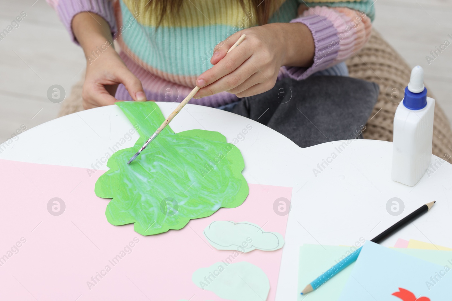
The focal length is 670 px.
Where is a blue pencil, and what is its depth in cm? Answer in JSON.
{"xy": [358, 251], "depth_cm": 66.3}
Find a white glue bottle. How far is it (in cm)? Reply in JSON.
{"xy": [412, 131], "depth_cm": 67.0}
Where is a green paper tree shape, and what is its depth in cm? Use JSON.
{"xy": [170, 176], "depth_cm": 75.5}
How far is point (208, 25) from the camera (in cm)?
91.7
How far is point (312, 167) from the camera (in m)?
0.75
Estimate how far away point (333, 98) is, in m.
0.93
